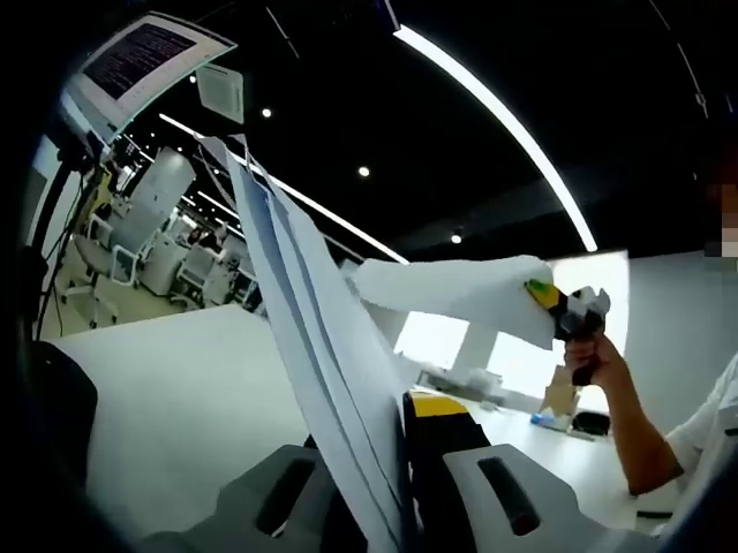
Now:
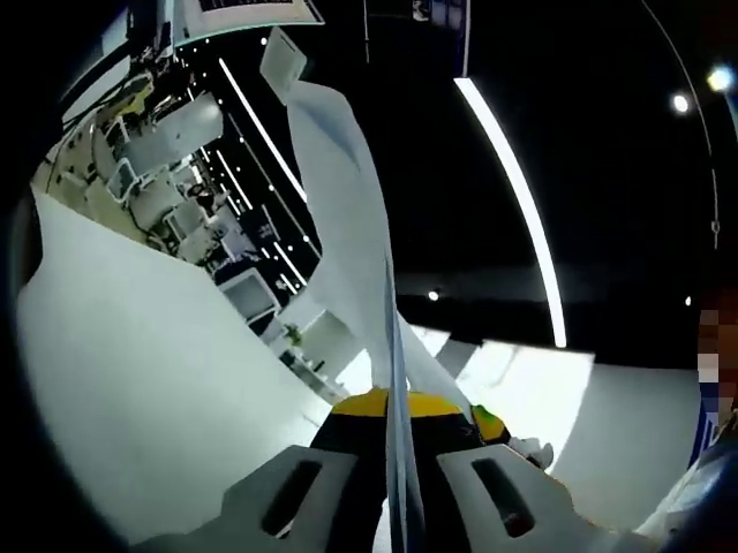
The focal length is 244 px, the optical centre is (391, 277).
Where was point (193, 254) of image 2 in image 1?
[217, 292]
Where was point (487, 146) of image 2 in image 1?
[451, 82]
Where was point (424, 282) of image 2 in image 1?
[442, 230]
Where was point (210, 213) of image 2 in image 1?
[218, 249]
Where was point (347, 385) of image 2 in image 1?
[405, 352]
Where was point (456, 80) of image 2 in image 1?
[395, 34]
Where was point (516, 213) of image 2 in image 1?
[504, 135]
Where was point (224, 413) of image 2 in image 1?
[302, 428]
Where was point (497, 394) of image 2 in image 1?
hidden
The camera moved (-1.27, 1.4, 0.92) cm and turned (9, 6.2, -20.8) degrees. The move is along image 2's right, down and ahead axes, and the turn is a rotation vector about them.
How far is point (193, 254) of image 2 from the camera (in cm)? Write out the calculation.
Match in image 1: (217, 292)
Lens distortion: too large to triangulate
Depth: about 270.8 cm
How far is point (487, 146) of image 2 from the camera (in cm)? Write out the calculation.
Match in image 1: (451, 82)
Lens distortion: too large to triangulate
Depth: about 192.4 cm
